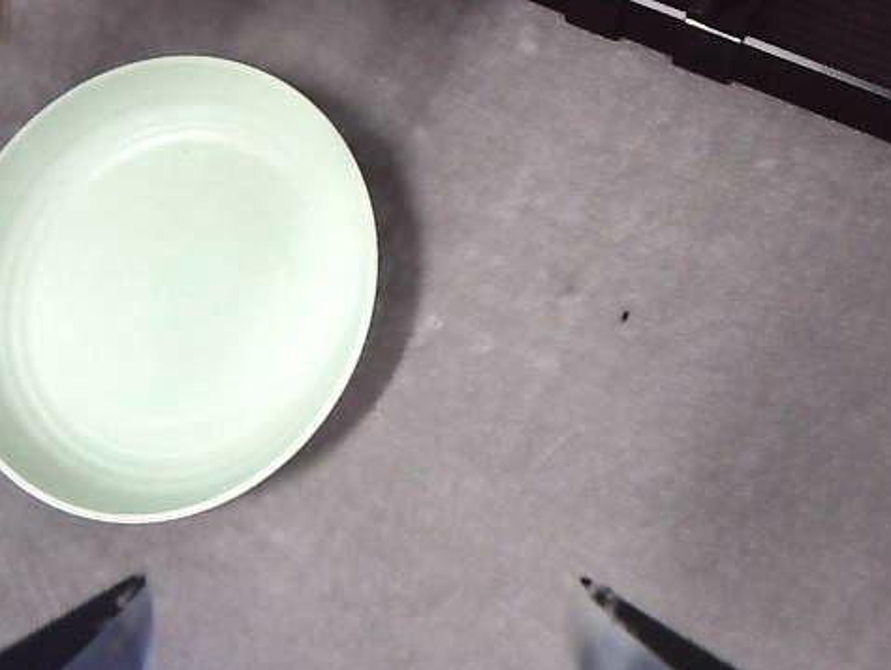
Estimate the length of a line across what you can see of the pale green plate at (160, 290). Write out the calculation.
Real size ~ 19.8 cm
Edges: (52, 502), (266, 75)
Size in the image = sqrt((266 - 52)**2 + (502 - 75)**2) = 478 px
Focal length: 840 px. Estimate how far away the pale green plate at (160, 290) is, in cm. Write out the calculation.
Distance from the camera = focal length * real size / size in the image = 840 * 19.8 / 478 = 34.8 cm
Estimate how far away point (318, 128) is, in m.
0.347
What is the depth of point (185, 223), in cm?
37.9
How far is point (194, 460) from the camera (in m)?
0.357
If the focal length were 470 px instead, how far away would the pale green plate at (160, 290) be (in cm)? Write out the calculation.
Distance from the camera = focal length * real size / size in the image = 470 * 19.8 / 478 = 19.5 cm
